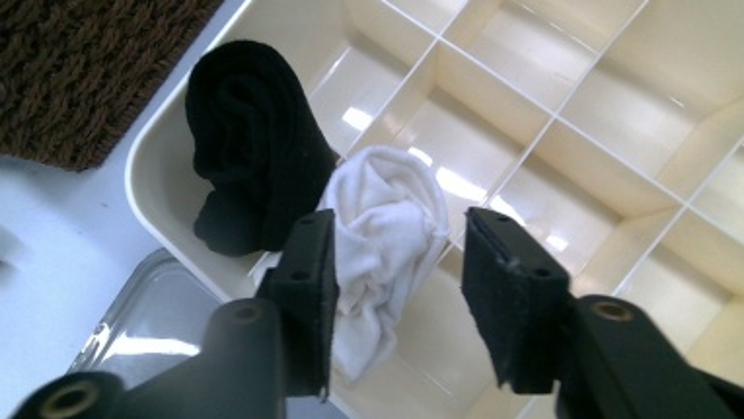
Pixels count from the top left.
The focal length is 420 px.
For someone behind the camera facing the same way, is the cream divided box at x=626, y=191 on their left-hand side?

no

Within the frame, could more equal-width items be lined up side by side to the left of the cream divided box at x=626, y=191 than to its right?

yes

